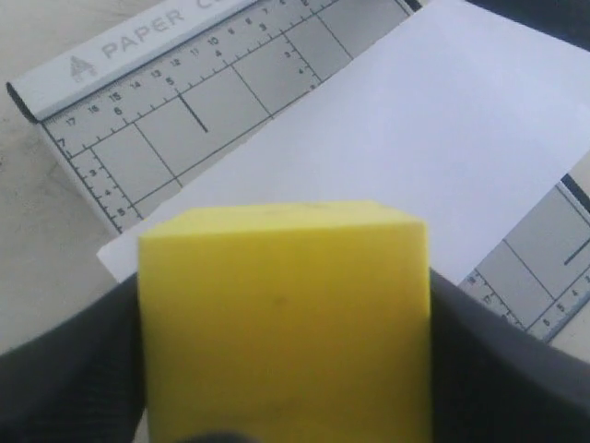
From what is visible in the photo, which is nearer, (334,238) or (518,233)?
(334,238)

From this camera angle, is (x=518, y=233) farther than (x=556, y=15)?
Yes

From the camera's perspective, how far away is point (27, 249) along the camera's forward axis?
0.201m

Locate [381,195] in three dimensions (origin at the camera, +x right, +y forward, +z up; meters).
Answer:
(0.038, 0.196, 0.003)

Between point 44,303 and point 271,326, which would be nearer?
point 271,326

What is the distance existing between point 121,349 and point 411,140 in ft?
0.510

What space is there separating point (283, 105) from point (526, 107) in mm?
118

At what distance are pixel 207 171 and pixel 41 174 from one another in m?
0.083

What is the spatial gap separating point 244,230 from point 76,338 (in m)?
0.035

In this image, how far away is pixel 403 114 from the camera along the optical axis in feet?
0.688

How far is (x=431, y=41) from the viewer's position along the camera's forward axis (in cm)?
22.5

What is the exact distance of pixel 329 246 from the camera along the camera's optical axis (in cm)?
8.8

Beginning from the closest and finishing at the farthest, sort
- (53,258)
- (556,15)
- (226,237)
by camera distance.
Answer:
1. (226,237)
2. (556,15)
3. (53,258)

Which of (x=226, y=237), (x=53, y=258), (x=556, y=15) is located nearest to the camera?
(x=226, y=237)

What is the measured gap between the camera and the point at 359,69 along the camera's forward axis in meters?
0.214

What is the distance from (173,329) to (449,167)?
0.506 ft

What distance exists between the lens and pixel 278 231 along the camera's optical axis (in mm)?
88

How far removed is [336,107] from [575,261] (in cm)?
12.6

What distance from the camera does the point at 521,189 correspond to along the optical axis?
0.208m

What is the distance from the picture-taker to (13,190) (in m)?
0.208

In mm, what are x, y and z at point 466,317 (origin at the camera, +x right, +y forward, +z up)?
(35, 93, -23)

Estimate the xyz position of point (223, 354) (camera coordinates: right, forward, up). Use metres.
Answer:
(-0.013, 0.088, -0.030)

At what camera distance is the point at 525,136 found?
21.6cm
